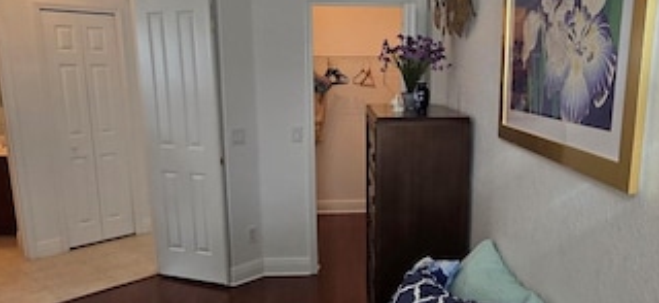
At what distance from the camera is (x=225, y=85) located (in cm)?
343

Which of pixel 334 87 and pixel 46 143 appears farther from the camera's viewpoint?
pixel 334 87

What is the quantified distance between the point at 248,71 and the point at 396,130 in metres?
1.62

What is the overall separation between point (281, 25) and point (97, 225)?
2.43 m

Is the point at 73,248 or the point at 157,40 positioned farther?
the point at 73,248

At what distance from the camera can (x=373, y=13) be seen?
201 inches

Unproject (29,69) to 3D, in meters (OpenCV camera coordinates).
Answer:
(-2.18, -0.60, 4.20)

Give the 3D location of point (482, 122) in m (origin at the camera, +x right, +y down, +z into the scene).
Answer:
(0.62, -0.11, 2.06)

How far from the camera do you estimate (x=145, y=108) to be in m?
3.66

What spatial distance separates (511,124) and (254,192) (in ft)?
7.69

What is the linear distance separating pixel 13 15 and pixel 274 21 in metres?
1.99

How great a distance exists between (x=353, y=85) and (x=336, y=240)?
1571 mm

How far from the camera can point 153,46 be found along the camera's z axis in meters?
3.55

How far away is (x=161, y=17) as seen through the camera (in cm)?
350

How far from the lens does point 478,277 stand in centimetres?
169

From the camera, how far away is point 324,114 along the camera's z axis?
5251 millimetres

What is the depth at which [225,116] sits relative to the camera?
3.45 meters

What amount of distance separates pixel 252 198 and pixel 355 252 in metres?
1.00

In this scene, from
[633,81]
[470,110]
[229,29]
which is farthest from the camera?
[229,29]

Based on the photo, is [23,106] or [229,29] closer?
[229,29]

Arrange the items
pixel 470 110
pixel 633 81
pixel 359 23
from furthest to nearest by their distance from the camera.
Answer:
1. pixel 359 23
2. pixel 470 110
3. pixel 633 81

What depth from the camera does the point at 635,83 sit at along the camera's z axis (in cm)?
96

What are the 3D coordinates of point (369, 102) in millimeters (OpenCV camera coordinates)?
(416, -473, 5172)
